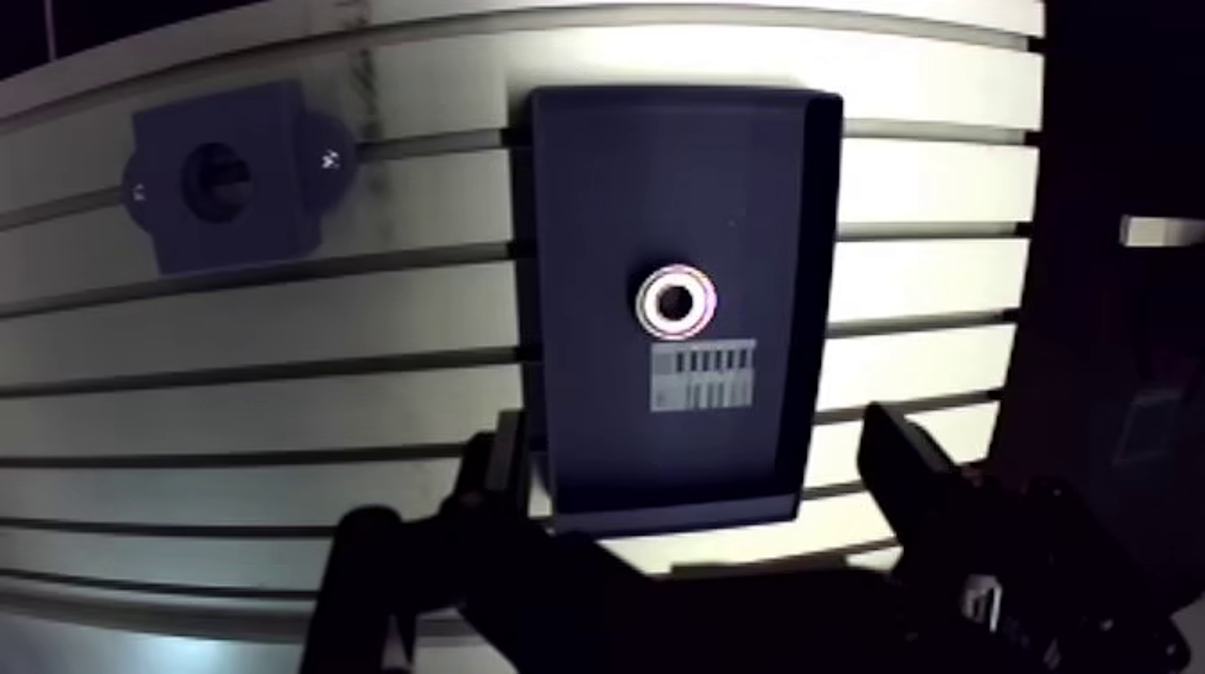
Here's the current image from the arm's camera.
(1) The dark blue shallow tray seen at [592, 178] width?
[A] 13.9 cm
[B] 28.7 cm
Solution: [A] 13.9 cm
(2) In the real world, how long is the white barcode label seen at [716, 377]?
[A] 3.4 cm
[B] 5.1 cm
Solution: [B] 5.1 cm
(3) From where the camera stands, is the dark blue housing seen at [226, 176] or the white barcode label seen at [716, 377] closer?
[A] the dark blue housing
[B] the white barcode label
Solution: [A] the dark blue housing
(4) depth from camera for the dark blue shallow tray seen at [592, 178]
[A] 78.4 cm
[B] 17.0 cm
[C] 28.4 cm
[D] 47.1 cm
Solution: [C] 28.4 cm
